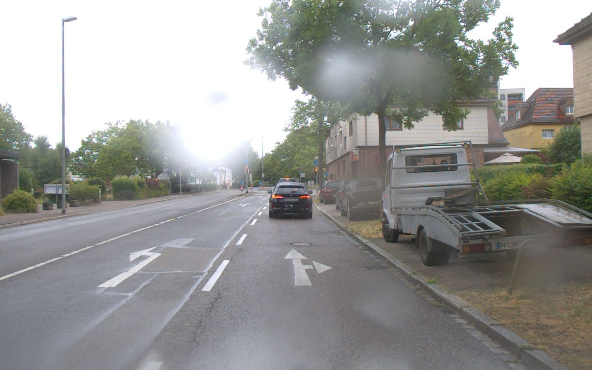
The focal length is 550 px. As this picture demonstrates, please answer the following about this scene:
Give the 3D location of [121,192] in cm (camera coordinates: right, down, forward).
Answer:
(-1620, 63, 5067)

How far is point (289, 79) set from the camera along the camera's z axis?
18.0 m

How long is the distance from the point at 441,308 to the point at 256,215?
59.1 ft

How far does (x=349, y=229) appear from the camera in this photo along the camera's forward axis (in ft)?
56.4

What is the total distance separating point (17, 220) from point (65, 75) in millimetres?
9163

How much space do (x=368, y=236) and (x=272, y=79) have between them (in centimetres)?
638

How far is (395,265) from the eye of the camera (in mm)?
10327

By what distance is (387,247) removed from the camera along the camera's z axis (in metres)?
12.0

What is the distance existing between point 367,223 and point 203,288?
10.3 metres

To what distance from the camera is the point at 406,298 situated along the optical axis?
7323 mm

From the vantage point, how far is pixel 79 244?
13291 millimetres

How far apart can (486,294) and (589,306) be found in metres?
1.27

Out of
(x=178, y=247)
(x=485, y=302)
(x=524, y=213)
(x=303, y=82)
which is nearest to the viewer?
(x=485, y=302)

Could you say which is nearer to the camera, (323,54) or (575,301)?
(575,301)

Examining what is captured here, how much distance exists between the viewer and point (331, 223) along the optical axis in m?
20.0

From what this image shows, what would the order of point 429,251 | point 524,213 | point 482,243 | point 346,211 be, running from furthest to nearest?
point 346,211 > point 429,251 > point 524,213 > point 482,243

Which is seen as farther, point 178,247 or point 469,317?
point 178,247

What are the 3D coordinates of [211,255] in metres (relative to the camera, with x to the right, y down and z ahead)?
(-1.72, 1.38, 11.13)

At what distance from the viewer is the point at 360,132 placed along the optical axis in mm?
40224

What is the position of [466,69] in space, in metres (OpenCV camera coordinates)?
(5.12, -3.29, 16.34)

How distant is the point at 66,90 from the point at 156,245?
20351 mm

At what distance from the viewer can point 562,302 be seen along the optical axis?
6168mm

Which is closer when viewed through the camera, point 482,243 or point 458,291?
point 458,291
